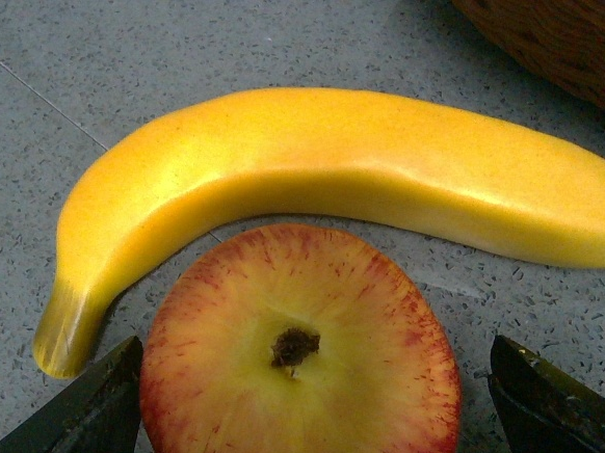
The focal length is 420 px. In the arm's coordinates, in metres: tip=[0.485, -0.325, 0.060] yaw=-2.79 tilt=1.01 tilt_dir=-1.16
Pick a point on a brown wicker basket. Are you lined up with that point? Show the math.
Brown wicker basket: at (555, 36)
Going straight down, the gripper lands at: (308, 342)
Error right in the image ≈ 0.090 m
Error up in the image ≈ 0.109 m
Image right, in the arm's axes = (cos(yaw), sin(yaw)) = (cos(-2.79), sin(-2.79)) = (-0.939, -0.344)
Image up, in the arm's axes = (-sin(yaw), cos(yaw)) = (0.344, -0.939)
Move = error right × image right + error up × image up = 0.090 × (-0.939, -0.344) + 0.109 × (0.344, -0.939) = (-0.047, -0.133) m
Target = tip + move = (0.485, -0.325) + (-0.047, -0.133) = (0.438, -0.458) m
Length of the move = √((-0.047)² + (-0.133)²) = 0.141 m
Lined up (within 0.02 m)? 0.141 ≥ 0.02, so no
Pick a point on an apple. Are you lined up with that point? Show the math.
Apple: at (300, 376)
Going straight down, the gripper lands at: (308, 342)
Error right in the image ≈ -0.002 m
Error up in the image ≈ -0.013 m
Image right, in the arm's axes = (cos(yaw), sin(yaw)) = (cos(-2.79), sin(-2.79)) = (-0.939, -0.344)
Image up, in the arm's axes = (-sin(yaw), cos(yaw)) = (0.344, -0.939)
Move = error right × image right + error up × image up = -0.002 × (-0.939, -0.344) + (-0.013) × (0.344, -0.939) = (-0.003, 0.013) m
Target = tip + move = (0.485, -0.325) + (-0.003, 0.013) = (0.482, -0.312) m
Length of the move = √((-0.003)² + 0.013²) = 0.013 m
Lined up (within 0.02 m)? 0.013 < 0.02, so yes
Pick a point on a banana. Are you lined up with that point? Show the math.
Banana: at (495, 186)
Going straight down, the gripper lands at: (308, 342)
Error right in the image ≈ 0.053 m
Error up in the image ≈ 0.043 m
Image right, in the arm's axes = (cos(yaw), sin(yaw)) = (cos(-2.79), sin(-2.79)) = (-0.939, -0.344)
Image up, in the arm's axes = (-sin(yaw), cos(yaw)) = (0.344, -0.939)
Move = error right × image right + error up × image up = 0.053 × (-0.939, -0.344) + 0.043 × (0.344, -0.939) = (-0.035, -0.059) m
Target = tip + move = (0.485, -0.325) + (-0.035, -0.059) = (0.450, -0.384) m
Length of the move = √((-0.035)² + (-0.059)²) = 0.069 m
Lined up (within 0.02 m)? 0.069 ≥ 0.02, so no
